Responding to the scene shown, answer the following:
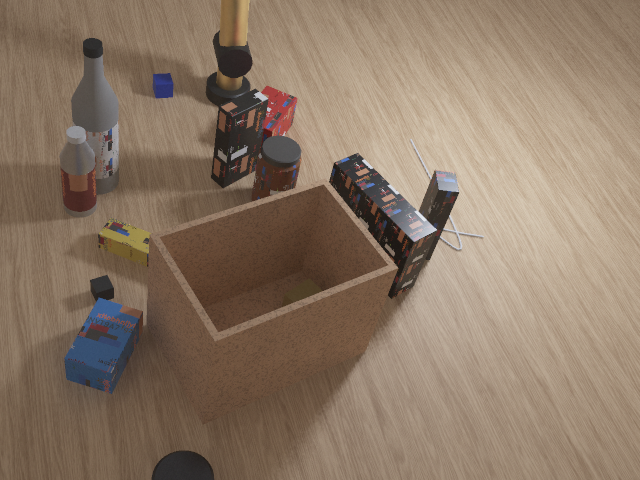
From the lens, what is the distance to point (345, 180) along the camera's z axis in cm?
139.0

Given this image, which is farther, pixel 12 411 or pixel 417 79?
pixel 417 79

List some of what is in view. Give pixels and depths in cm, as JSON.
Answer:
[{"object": "cube", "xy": [163, 85], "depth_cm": 164.0}]

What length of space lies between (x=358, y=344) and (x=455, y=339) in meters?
0.19

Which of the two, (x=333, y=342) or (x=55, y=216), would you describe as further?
(x=55, y=216)

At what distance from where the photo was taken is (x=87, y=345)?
1178 mm

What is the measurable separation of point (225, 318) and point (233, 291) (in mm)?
49

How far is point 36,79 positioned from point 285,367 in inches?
33.53

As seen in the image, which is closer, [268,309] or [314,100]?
[268,309]

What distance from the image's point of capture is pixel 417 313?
1406mm

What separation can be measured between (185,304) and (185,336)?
6.6 cm

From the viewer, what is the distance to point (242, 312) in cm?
133.7

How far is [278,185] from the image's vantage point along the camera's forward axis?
1438mm

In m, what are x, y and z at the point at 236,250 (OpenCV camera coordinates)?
(-0.131, 0.016, 1.259)

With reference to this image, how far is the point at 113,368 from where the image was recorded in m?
1.16

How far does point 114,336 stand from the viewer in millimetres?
1196

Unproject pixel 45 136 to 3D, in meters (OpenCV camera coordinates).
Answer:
(-0.523, -0.197, 1.529)

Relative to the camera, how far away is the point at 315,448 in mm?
1200
